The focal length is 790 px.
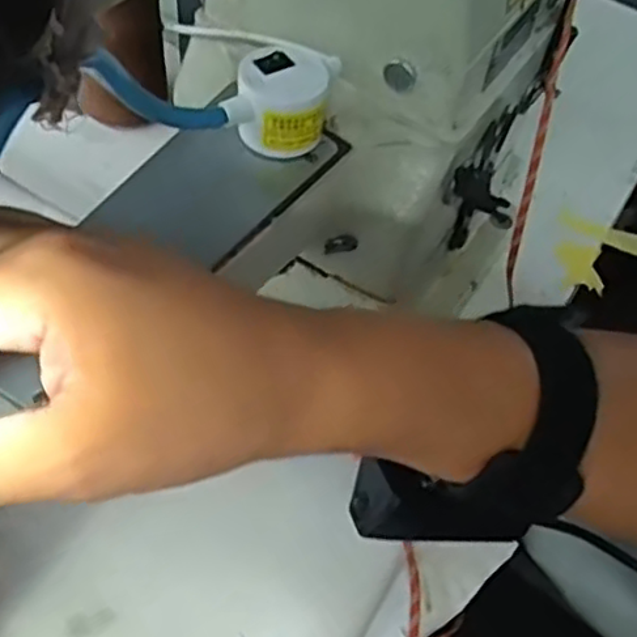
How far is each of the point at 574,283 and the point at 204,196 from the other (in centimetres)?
29.5

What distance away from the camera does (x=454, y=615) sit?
0.40 meters

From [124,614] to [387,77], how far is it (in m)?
0.26

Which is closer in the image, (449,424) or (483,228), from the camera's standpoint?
(449,424)

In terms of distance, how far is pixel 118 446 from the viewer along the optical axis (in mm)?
210

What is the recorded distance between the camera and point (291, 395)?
22.3 centimetres

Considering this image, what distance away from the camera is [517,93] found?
39.9 centimetres

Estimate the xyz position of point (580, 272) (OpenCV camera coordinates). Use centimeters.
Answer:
(17.4, -3.0, 52.0)

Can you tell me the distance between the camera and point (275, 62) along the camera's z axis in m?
0.32

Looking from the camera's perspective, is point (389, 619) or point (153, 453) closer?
point (153, 453)

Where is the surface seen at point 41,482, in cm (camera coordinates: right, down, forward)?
(-7.1, 4.2, 20.8)

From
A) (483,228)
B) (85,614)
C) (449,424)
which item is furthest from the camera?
(483,228)

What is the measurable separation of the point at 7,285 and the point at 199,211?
114 mm

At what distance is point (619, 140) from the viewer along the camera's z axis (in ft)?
1.88

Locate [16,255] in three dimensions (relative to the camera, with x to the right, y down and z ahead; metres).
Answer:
(-0.079, -0.016, 0.210)

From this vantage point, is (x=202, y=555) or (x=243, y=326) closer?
(x=243, y=326)

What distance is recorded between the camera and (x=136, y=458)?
21.2cm

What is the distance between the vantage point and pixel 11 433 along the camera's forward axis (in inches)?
8.21

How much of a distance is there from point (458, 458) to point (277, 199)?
12.7 cm

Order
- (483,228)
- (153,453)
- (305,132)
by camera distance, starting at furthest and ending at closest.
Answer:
(483,228) → (305,132) → (153,453)

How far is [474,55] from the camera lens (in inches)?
12.73

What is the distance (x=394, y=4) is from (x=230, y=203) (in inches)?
4.19

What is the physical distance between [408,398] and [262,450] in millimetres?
51
